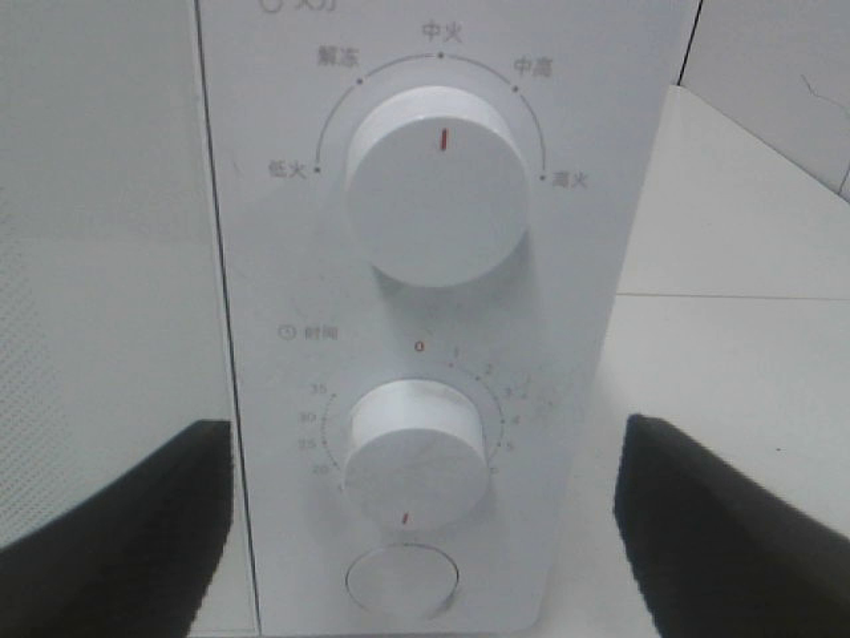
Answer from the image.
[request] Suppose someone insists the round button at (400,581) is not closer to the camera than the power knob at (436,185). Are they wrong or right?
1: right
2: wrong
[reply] 1
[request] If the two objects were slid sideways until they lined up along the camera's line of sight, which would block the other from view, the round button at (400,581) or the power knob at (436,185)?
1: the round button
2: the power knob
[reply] 2
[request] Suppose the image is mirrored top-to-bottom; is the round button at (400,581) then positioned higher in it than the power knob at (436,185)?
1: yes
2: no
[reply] 1
